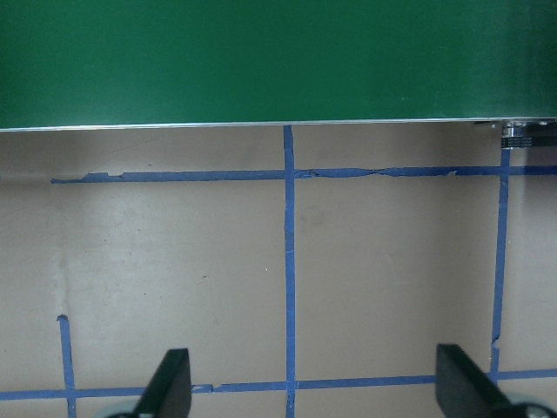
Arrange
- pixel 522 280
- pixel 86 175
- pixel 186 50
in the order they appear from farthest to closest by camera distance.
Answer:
pixel 522 280 → pixel 86 175 → pixel 186 50

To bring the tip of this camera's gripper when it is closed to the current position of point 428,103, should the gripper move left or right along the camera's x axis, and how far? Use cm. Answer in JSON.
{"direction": "right", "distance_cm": 12.0}

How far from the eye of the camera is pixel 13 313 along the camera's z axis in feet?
1.431

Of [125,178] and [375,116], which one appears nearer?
[375,116]

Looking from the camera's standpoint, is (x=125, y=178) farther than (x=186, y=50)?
Yes

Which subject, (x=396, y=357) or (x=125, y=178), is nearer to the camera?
(x=125, y=178)

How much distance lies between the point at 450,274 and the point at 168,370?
39.9 cm

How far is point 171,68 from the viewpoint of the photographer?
34.6cm

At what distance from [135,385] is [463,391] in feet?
1.384

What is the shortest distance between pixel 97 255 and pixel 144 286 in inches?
2.39

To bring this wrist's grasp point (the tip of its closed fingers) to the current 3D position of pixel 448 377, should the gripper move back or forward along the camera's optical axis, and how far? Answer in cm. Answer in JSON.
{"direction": "back", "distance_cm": 2.7}

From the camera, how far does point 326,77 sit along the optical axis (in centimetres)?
35.2

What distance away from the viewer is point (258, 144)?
42.6 cm

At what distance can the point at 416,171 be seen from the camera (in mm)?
437

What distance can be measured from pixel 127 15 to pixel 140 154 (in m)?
0.135

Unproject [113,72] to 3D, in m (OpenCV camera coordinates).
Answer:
(-0.142, -0.117, 0.344)

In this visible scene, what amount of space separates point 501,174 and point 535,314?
171 mm

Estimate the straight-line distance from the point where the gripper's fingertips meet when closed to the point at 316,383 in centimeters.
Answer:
33.7

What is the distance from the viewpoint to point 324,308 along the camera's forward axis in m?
0.453

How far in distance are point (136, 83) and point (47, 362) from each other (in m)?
0.325

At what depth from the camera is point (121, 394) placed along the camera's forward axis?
17.91 inches

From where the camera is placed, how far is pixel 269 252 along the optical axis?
17.39 inches

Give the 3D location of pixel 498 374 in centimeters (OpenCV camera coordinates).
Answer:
(25.8, 19.4, 47.4)

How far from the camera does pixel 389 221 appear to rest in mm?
444

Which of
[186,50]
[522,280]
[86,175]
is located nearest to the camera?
[186,50]

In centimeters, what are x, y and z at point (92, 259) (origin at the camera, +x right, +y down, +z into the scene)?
(-20.1, 5.2, 43.3)

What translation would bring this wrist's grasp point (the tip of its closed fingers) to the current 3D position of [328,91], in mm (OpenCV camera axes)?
(30, -161, 192)
